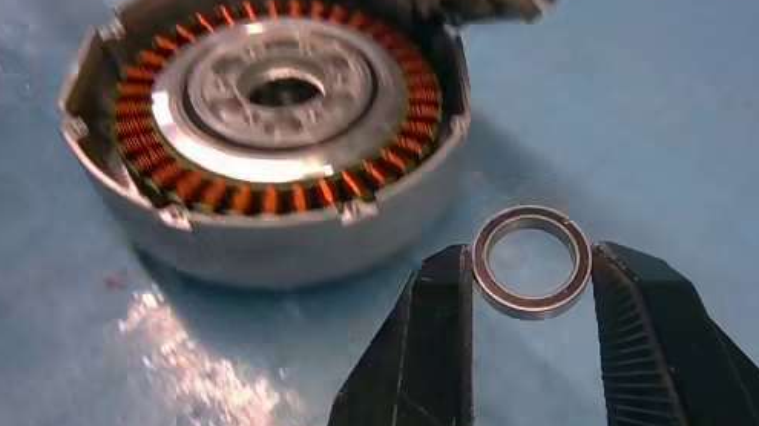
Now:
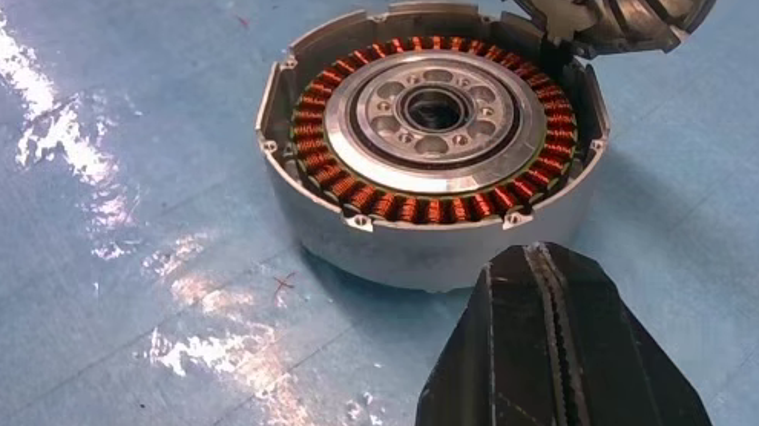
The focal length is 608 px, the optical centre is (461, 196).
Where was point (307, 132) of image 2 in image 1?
[131, 111]
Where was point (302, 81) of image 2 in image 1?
[132, 51]
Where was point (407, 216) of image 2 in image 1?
[238, 208]
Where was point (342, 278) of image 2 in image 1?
[181, 276]
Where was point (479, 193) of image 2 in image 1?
[324, 180]
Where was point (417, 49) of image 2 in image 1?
[271, 15]
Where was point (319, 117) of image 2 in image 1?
[147, 93]
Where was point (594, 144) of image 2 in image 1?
[454, 122]
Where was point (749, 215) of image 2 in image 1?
[627, 194]
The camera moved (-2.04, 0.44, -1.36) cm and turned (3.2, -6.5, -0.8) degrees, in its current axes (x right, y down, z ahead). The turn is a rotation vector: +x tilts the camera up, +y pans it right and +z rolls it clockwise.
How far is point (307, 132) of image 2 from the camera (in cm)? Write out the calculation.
Same point in image 1: (131, 111)
Lens distortion: small
Corrected for the turn = (131, 111) rotated by (-3.2, 6.5, 0.8) degrees = (218, 145)
Shift in x = 218 - 307 = -89 px
Pixels from centre = 218 - 461 = -243 px
Depth = (focal length * move right - pixels from centre * move ahead) / shift = (608 * (-2.04) - (-243) * (-1.36)) / (-89) = (-1240.32 - 330.48) / (-89) = -1570.8 / (-89) = 17.6 cm
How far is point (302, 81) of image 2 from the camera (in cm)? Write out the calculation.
Same point in image 1: (132, 51)
Lens distortion: small
Corrected for the turn = (132, 51) rotated by (-3.2, 6.5, 0.8) degrees = (221, 89)
Shift in x = 221 - 302 = -81 px
Pixels from centre = 221 - 461 = -240 px
Depth = (focal length * move right - pixels from centre * move ahead) / shift = (608 * (-2.04) - (-240) * (-1.36)) / (-81) = (-1240.32 - 326.4) / (-81) = -1566.72 / (-81) = 19.3 cm
